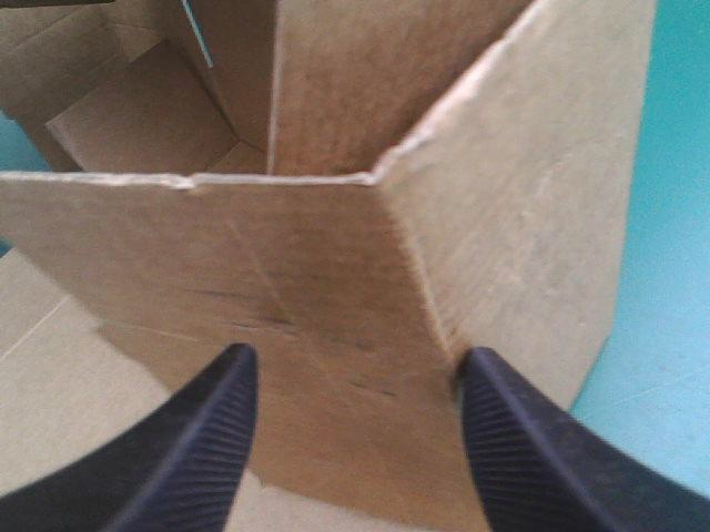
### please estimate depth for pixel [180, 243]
approx. 4.4 in

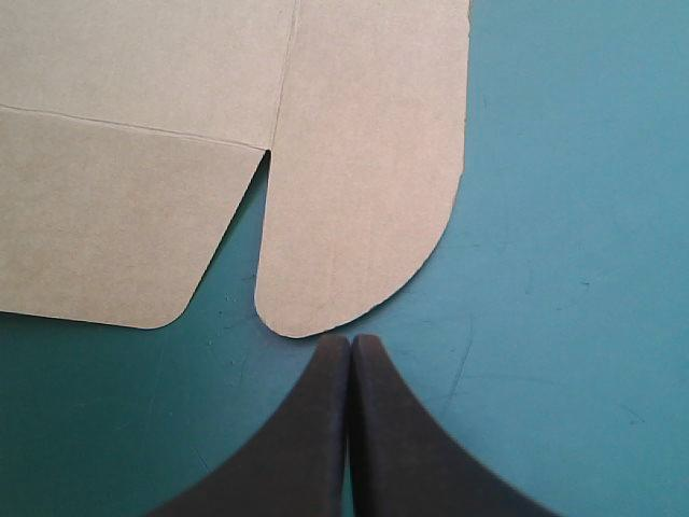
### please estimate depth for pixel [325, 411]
approx. 3.4 in

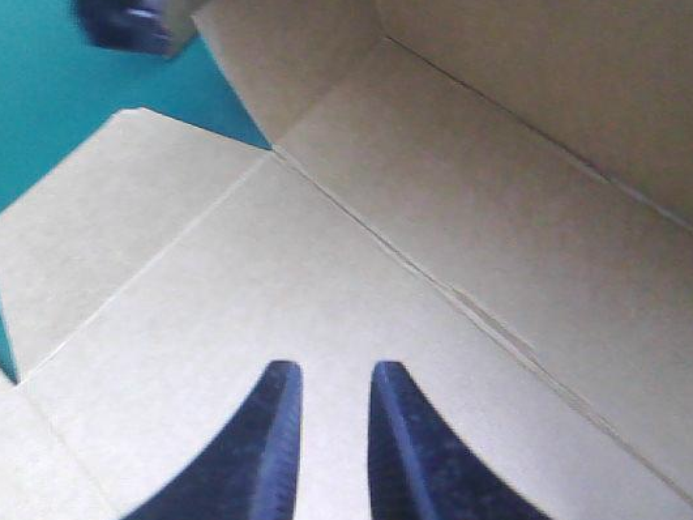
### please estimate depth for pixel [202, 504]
approx. 2.9 in

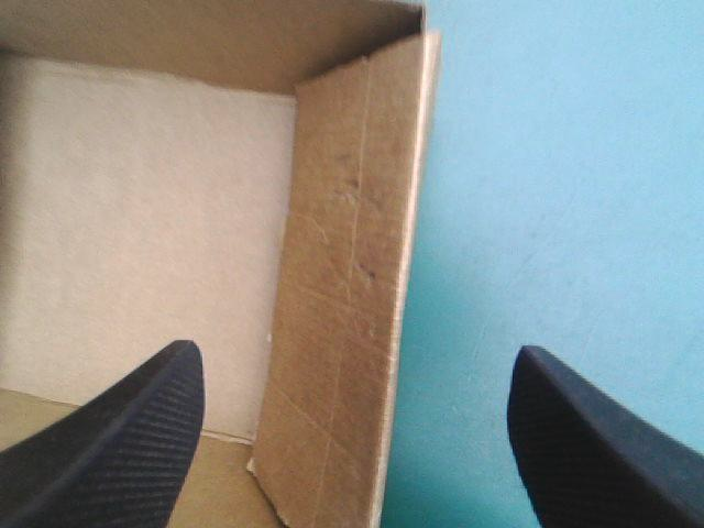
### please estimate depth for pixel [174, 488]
approx. 4.2 in

